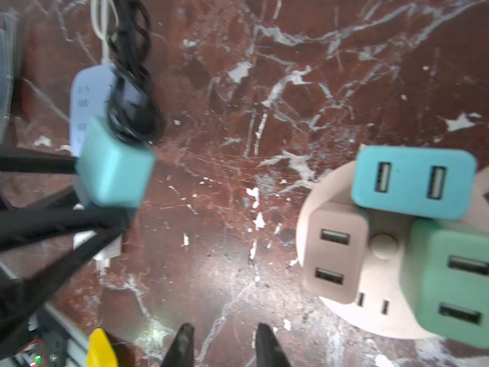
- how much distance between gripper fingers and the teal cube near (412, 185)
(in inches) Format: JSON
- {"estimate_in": 3.8}
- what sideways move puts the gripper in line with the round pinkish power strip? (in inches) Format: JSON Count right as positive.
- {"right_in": 3.6}
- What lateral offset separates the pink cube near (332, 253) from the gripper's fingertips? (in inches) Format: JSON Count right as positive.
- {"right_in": 2.0}
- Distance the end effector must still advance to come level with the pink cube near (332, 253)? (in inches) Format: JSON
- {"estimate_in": 1.3}
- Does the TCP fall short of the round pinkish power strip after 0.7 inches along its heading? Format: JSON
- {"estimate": true}
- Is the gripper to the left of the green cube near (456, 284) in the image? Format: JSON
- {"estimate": true}
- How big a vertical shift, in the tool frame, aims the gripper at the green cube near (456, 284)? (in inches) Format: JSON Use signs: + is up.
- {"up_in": 0.6}
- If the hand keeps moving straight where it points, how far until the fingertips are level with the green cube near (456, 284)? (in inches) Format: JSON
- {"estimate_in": 0.4}
